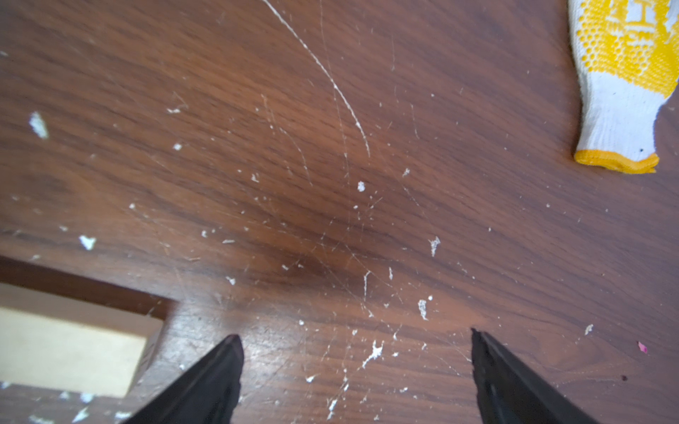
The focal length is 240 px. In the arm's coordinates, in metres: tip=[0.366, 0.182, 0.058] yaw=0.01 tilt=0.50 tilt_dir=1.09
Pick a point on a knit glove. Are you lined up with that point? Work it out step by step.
Knit glove: at (623, 33)
Spot straight below the gripper: (335, 312)
Error right in the picture ≈ 0.197 m
Error up in the picture ≈ 0.167 m
Picture right, in the arm's axes = (cos(yaw), sin(yaw)) = (cos(0.01), sin(0.01)) = (1.000, 0.010)
Picture up, in the arm's axes = (-sin(yaw), cos(yaw)) = (-0.010, 1.000)
Move = error right × picture right + error up × picture up = 0.197 × (1.000, 0.010) + 0.167 × (-0.010, 1.000) = (0.195, 0.169) m
New position = tip + move = (0.366, 0.182) + (0.195, 0.169) = (0.561, 0.351) m
Length of the move = √(0.195² + 0.169²) = 0.258 m
Lined up (within 0.02 m)? 0.258 ≥ 0.02, so no
